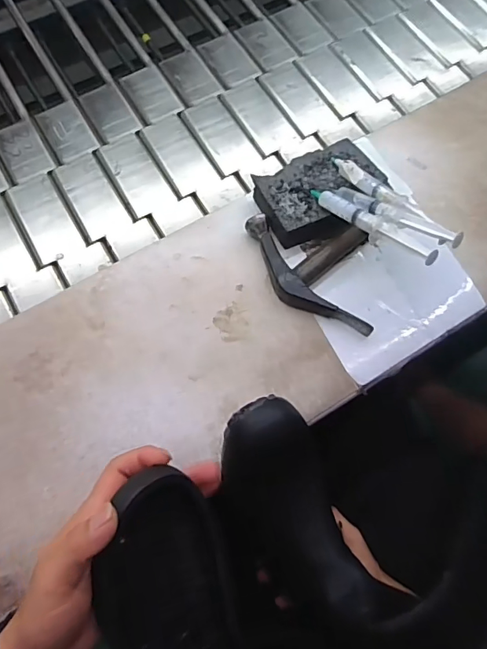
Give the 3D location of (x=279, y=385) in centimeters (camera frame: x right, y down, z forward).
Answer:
(3.6, 6.1, 46.0)

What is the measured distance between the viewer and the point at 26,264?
563 millimetres

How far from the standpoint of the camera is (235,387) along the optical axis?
1.506 ft

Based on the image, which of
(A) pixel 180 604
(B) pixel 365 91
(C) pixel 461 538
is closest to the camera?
(A) pixel 180 604

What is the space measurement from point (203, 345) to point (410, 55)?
55.7 cm

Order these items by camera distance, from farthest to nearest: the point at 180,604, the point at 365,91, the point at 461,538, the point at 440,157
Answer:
1. the point at 365,91
2. the point at 440,157
3. the point at 461,538
4. the point at 180,604

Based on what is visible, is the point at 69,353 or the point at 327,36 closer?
the point at 69,353

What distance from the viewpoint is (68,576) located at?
0.28 meters

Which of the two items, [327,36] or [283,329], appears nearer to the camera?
[283,329]

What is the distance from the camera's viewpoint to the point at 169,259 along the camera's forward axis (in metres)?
0.51

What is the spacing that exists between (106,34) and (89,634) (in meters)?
1.06

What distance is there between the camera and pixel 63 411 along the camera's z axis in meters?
0.45

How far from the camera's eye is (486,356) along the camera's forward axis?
1190 millimetres

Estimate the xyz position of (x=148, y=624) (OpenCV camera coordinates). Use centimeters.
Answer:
(-7.3, 23.0, 35.2)

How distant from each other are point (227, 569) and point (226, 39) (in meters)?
0.70

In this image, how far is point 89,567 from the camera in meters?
0.31

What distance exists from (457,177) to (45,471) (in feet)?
1.79

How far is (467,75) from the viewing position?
2.219 ft

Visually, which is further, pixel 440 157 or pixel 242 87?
pixel 242 87

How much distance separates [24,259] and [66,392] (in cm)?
20.5

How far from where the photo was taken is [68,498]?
41.9cm

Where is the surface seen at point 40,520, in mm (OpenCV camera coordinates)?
(-181, 175, 412)

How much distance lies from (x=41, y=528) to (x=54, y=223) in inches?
14.17
